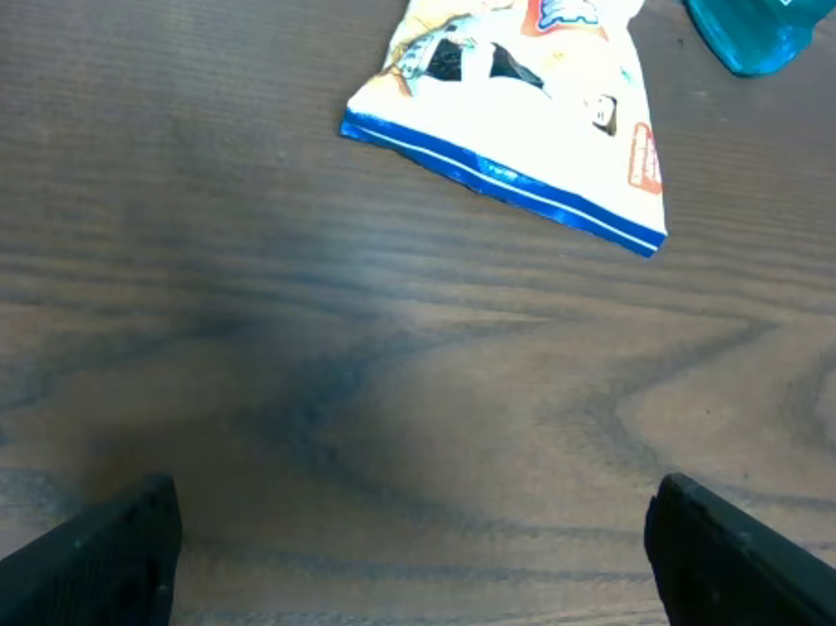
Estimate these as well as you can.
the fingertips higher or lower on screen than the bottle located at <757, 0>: lower
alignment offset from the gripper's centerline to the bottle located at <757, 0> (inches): right by 7.0; up by 2.9
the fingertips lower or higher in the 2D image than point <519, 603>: higher
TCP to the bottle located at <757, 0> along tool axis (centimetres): 26.8
